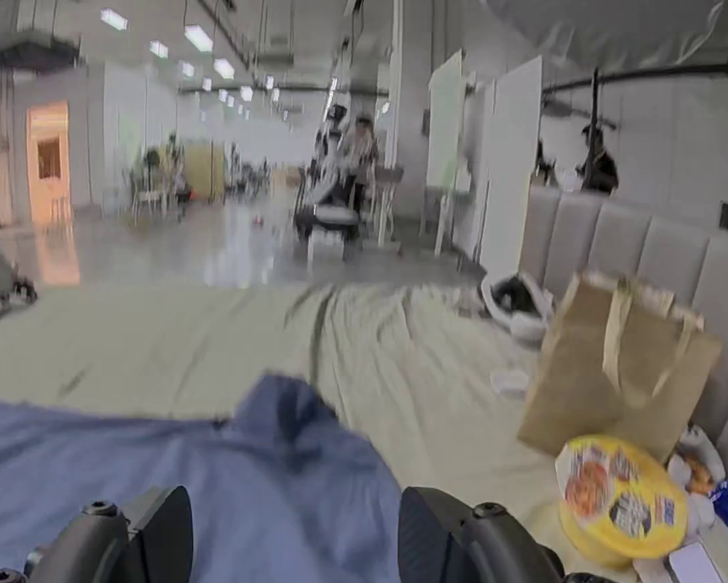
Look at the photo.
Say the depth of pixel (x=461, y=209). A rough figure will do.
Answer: The picture puts pixel (x=461, y=209) at a depth of 4.2 meters.
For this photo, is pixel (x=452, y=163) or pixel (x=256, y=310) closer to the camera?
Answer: Of pixel (x=452, y=163) and pixel (x=256, y=310), the one in front from the camera's view is pixel (x=256, y=310).
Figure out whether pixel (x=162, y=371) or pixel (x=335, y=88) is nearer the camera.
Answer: Comparing pixel (x=335, y=88) with pixel (x=162, y=371), the nearer to the camera is pixel (x=162, y=371).
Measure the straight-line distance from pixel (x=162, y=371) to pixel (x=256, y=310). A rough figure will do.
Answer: The actual distance between pixel (x=162, y=371) and pixel (x=256, y=310) is close to 0.3 meters.
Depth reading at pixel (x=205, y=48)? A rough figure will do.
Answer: In this image, the depth of pixel (x=205, y=48) is roughly 6.1 meters.
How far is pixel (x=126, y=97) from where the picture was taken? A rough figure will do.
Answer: The depth of pixel (x=126, y=97) is 5.7 meters.
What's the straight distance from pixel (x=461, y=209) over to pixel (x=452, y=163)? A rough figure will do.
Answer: Taking depth into account, pixel (x=461, y=209) and pixel (x=452, y=163) are 0.6 meters apart.
